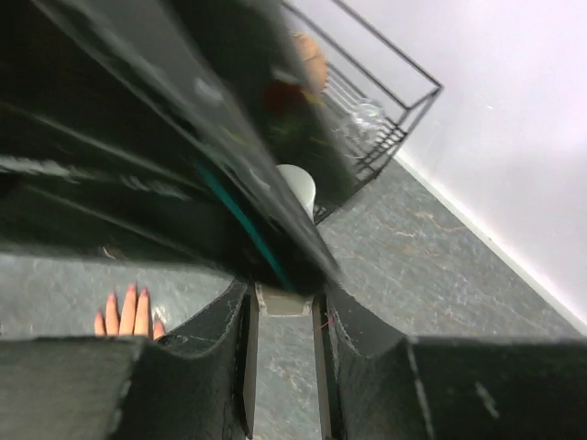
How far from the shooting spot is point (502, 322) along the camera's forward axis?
636 millimetres

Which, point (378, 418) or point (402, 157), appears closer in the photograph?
point (378, 418)

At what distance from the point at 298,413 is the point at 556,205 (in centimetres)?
53.2

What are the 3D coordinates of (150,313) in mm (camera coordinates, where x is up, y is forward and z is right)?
(-139, 532, -210)

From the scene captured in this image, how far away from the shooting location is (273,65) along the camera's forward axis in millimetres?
85

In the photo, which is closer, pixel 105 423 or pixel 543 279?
pixel 105 423

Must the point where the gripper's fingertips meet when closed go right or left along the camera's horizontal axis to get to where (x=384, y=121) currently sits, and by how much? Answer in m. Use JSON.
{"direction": "right", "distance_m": 0.135}

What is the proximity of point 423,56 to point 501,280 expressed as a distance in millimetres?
435

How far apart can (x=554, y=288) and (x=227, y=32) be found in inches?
31.61

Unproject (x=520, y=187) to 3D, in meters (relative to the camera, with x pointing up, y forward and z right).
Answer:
(0.058, 0.616, 0.396)

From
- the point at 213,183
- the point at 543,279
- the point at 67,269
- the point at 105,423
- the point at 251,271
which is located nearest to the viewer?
the point at 105,423

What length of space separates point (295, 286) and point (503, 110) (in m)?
0.614

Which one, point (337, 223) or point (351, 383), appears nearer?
point (351, 383)

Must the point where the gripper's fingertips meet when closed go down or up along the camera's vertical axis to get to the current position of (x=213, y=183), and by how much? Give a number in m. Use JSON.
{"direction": "up", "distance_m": 0.027}

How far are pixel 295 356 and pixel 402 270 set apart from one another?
0.244m

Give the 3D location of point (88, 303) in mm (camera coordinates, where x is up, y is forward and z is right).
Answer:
(-123, 528, -302)

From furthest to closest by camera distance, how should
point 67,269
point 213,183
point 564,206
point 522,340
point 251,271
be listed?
point 522,340 → point 564,206 → point 67,269 → point 251,271 → point 213,183

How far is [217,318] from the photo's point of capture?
93 mm

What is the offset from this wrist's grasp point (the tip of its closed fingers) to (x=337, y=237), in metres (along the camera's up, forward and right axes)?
(-0.010, 0.498, 0.085)

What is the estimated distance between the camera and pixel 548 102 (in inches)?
20.13

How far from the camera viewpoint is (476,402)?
3.6 cm

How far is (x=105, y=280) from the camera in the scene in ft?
1.789

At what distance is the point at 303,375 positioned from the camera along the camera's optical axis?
53.9 cm

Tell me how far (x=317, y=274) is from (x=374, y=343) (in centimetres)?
1.9

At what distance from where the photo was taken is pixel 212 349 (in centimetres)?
7.0

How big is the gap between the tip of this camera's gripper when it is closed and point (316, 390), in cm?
45.2

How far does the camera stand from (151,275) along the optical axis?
561 millimetres
